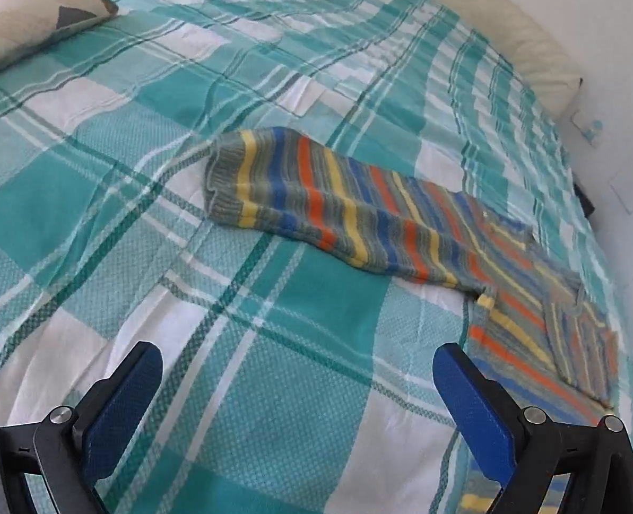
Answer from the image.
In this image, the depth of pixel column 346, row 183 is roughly twenty-seven centimetres.
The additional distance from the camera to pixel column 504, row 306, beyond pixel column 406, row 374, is seven centimetres.
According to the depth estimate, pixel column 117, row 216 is seventeen centimetres from the camera.
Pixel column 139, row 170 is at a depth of nineteen centimetres.
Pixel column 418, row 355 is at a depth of twenty-two centimetres.
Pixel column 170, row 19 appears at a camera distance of thirty-two centimetres.
